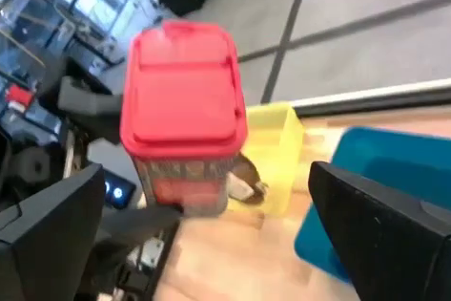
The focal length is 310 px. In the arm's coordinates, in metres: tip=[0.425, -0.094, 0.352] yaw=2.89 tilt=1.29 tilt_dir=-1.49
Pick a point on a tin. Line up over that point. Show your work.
Tin: pixel (183, 120)
Spot straight below the gripper: below the picture
Error right in the picture ≈ 0.000 m
Error up in the picture ≈ 0.020 m
Picture right, in the arm's axes = (cos(yaw), sin(yaw)) = (cos(2.89), sin(2.89)) = (-0.969, 0.249)
Picture up, in the arm's axes = (-sin(yaw), cos(yaw)) = (-0.249, -0.969)
Move = error right × picture right + error up × picture up = 0.000 × (-0.969, 0.249) + 0.020 × (-0.249, -0.969) = (-0.005, -0.019) m
Target = tip + move = (0.425, -0.094) + (-0.005, -0.019) = (0.420, -0.113) m
Distance to move = √((-0.005)² + (-0.019)²) = 0.01965 m
Lined up to begin with (within 0.02 m)? 0.01965 < 0.02, so yes
